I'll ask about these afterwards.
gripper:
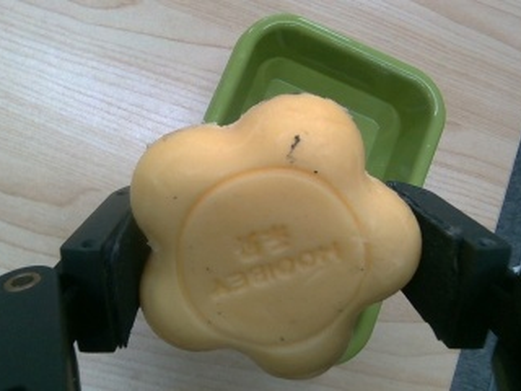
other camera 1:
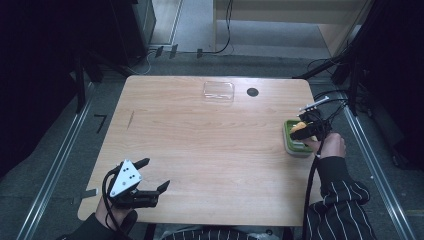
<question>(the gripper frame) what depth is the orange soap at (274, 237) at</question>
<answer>63mm</answer>
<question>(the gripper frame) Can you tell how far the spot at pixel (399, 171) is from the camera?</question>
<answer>159mm</answer>
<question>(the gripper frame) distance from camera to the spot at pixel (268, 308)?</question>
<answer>68mm</answer>
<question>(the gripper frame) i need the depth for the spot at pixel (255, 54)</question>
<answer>149mm</answer>
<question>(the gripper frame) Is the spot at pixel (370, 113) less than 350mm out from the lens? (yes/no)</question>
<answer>yes</answer>
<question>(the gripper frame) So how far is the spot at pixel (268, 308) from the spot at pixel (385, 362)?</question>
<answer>136mm</answer>
